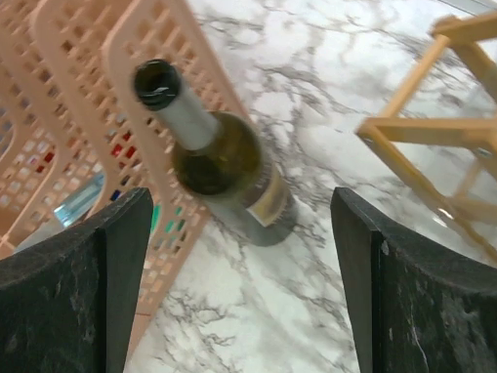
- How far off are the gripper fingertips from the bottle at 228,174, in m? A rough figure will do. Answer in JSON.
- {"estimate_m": 0.16}
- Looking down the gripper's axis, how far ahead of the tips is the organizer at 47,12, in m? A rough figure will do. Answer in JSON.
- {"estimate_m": 0.20}
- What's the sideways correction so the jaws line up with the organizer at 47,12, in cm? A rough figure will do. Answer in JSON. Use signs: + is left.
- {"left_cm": 16}
